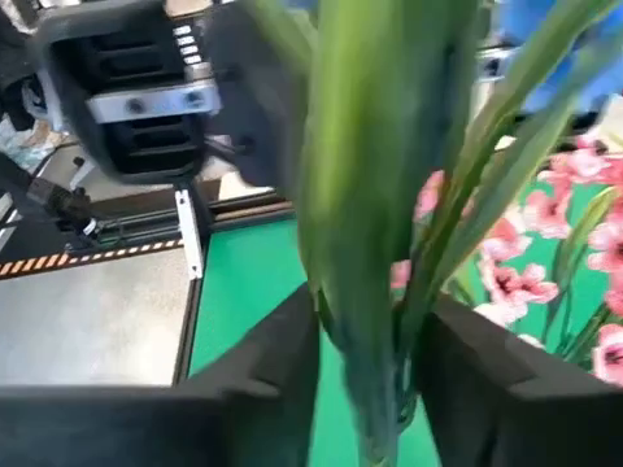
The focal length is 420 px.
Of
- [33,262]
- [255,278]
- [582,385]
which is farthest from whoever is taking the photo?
[33,262]

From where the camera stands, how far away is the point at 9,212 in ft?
8.991

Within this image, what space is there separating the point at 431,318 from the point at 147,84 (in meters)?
0.139

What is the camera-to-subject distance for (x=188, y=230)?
73.6 centimetres

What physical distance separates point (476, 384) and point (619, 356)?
0.522 feet

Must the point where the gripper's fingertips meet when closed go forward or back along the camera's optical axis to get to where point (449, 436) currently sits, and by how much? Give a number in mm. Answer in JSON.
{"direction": "back", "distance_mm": 30}

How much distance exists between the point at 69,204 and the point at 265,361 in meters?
0.824

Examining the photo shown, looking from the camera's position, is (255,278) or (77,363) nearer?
(255,278)

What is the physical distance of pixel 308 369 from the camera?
0.079m

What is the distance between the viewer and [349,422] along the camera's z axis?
1.717 ft

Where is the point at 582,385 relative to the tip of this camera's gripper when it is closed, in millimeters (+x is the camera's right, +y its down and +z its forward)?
(26, 3, -52)

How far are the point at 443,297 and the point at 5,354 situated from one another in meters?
2.251

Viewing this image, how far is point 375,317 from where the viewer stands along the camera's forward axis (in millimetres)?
88

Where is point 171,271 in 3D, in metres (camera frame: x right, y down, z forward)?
(-0.668, 0.183, 2.018)

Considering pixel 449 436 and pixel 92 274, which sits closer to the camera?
pixel 449 436

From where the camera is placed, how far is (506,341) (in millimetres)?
69

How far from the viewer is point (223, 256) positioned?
765mm

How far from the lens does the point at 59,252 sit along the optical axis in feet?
7.543

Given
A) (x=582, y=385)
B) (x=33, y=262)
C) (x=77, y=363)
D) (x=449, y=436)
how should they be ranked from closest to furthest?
(x=582, y=385)
(x=449, y=436)
(x=77, y=363)
(x=33, y=262)

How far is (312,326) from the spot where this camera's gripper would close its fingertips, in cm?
3.0

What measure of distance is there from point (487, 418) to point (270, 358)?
35 millimetres

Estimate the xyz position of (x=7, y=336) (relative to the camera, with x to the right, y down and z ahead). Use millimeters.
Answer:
(-1375, 467, 1895)

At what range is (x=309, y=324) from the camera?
81 millimetres

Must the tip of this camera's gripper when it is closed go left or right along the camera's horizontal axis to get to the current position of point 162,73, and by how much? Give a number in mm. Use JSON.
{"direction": "left", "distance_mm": 69}

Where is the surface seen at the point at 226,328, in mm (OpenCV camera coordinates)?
(-130, 147, 648)
